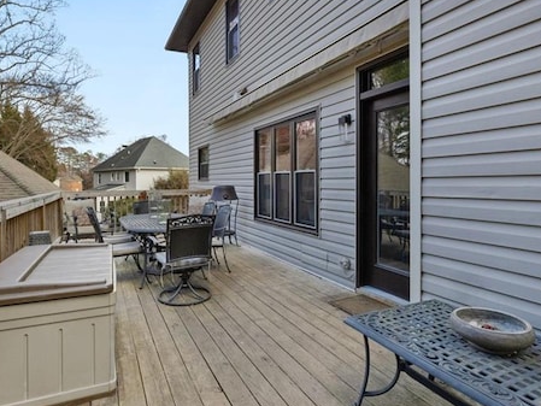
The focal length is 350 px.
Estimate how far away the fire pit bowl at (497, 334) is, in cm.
161.6
